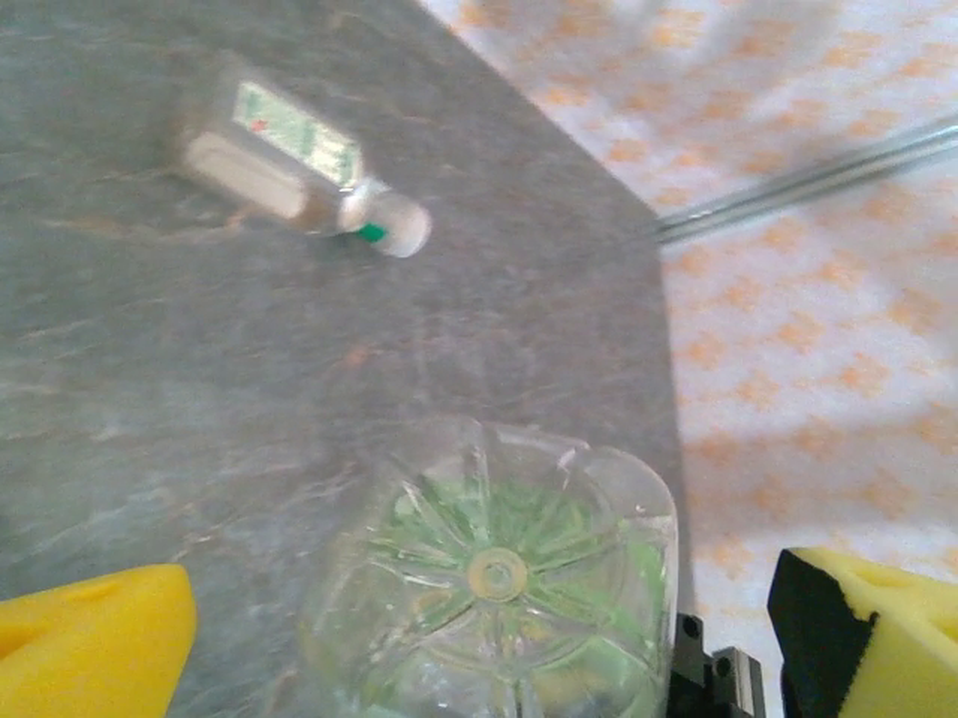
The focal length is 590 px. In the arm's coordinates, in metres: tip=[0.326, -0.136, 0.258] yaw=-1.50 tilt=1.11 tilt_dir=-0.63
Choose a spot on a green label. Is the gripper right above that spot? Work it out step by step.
Green label: at (304, 138)
Spot straight below the gripper: (16, 560)
Offset right in the image ≈ 0.076 m
Offset up in the image ≈ 0.219 m
Image right, in the arm's axes = (cos(yaw), sin(yaw)) = (cos(-1.50), sin(-1.50)) = (0.071, -0.997)
Image up, in the arm's axes = (-sin(yaw), cos(yaw)) = (0.997, 0.071)
Move = offset right · image right + offset up · image up = 0.076 · (0.071, -0.997) + 0.219 · (0.997, 0.071) = (0.224, -0.060) m
Target = tip + move = (0.326, -0.136) + (0.224, -0.060) = (0.550, -0.196) m
Distance to move = √(0.224² + (-0.060)²) = 0.232 m
Lined up (within 0.02 m)? 0.232 ≥ 0.02, so no
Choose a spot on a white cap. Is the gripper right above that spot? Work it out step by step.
White cap: at (397, 228)
Spot straight below the gripper: (16, 560)
Offset right in the image ≈ 0.160 m
Offset up in the image ≈ 0.205 m
Image right, in the arm's axes = (cos(yaw), sin(yaw)) = (cos(-1.50), sin(-1.50)) = (0.071, -0.997)
Image up, in the arm's axes = (-sin(yaw), cos(yaw)) = (0.997, 0.071)
Move = offset right · image right + offset up · image up = 0.160 · (0.071, -0.997) + 0.205 · (0.997, 0.071) = (0.216, -0.145) m
Target = tip + move = (0.326, -0.136) + (0.216, -0.145) = (0.542, -0.281) m
Distance to move = √(0.216² + (-0.145)²) = 0.260 m
Lined up (within 0.02 m)? 0.260 ≥ 0.02, so no
